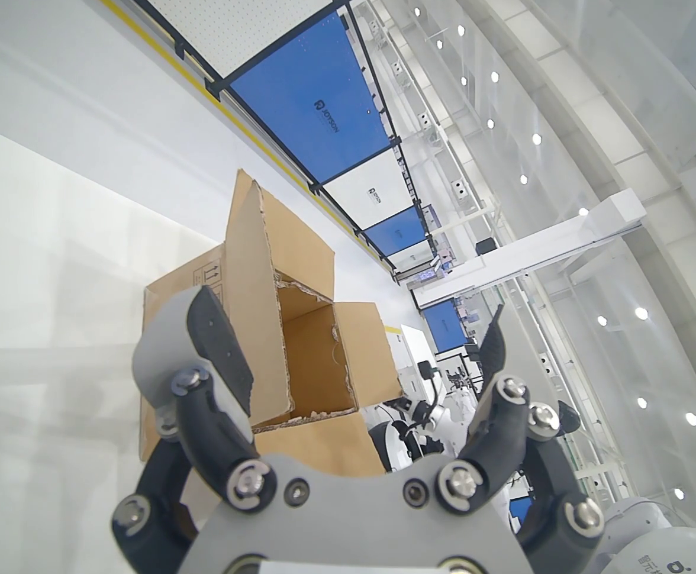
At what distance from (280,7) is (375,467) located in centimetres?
248.3

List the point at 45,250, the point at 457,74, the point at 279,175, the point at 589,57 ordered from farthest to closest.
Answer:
the point at 457,74
the point at 589,57
the point at 279,175
the point at 45,250

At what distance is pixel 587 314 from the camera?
7.613 metres

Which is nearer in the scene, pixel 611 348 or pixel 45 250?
pixel 45 250

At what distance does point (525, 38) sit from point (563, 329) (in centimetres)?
813.4

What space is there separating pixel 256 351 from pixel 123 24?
7.368 feet

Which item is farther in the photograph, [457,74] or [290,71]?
[457,74]

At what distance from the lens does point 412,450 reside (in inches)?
78.45

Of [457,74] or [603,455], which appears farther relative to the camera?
[457,74]

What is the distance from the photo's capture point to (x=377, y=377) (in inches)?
23.11

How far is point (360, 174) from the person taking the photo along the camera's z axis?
3.369m

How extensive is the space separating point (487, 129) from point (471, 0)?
3.809m

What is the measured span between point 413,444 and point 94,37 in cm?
298.1

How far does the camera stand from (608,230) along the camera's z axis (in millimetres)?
5960

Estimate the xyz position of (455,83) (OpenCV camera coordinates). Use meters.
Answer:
(3.379, -6.450, 8.739)

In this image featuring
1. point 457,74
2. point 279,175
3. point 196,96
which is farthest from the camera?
point 457,74

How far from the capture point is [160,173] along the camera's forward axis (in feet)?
4.431

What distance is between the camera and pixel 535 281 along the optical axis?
26.380ft

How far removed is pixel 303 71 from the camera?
2.165 m

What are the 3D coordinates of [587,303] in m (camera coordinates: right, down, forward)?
(6.862, 0.465, 7.664)

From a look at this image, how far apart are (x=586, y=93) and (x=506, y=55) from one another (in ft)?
8.546

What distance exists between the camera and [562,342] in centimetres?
770.1

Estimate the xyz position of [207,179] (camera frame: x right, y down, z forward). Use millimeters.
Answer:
(-828, -634, 1678)
